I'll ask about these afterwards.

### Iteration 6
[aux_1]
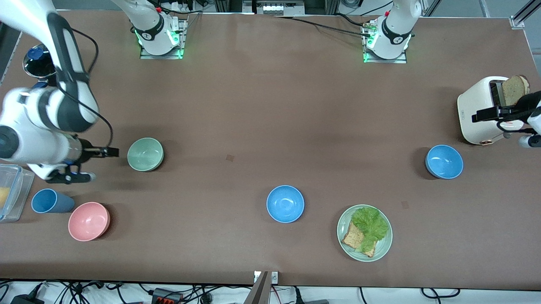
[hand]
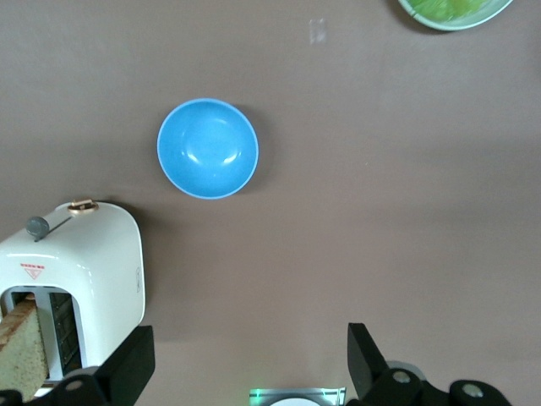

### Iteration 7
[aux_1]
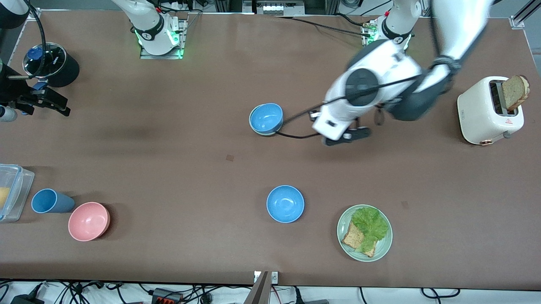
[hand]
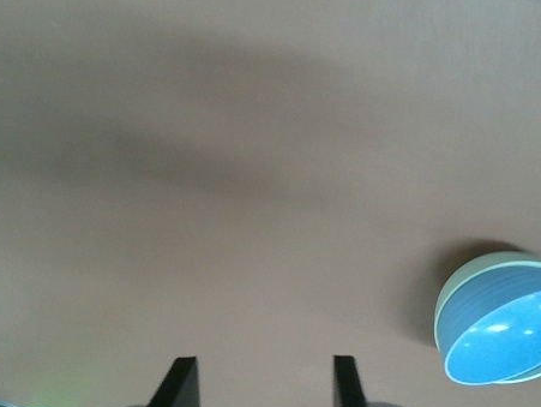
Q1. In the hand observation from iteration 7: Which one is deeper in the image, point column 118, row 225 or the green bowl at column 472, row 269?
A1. Out of the green bowl at column 472, row 269 and point column 118, row 225, the one further from the camera is point column 118, row 225.

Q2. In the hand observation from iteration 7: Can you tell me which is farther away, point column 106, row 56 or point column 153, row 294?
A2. Depth comparison of point column 106, row 56 and point column 153, row 294: the farther is point column 153, row 294.

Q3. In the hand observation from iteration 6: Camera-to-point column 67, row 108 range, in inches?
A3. The z-distance from the camera to point column 67, row 108 is 18.3 inches.

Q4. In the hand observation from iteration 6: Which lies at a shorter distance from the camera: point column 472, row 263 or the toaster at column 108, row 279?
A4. Of point column 472, row 263 and the toaster at column 108, row 279, nearest the camera position is the toaster at column 108, row 279.

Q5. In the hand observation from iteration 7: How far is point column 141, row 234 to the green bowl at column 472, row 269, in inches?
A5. A string stretched from point column 141, row 234 to the green bowl at column 472, row 269 would measure 12.3 inches.

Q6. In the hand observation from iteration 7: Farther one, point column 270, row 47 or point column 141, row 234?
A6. Comparing point column 141, row 234 and point column 270, row 47, the more distant object is point column 141, row 234.

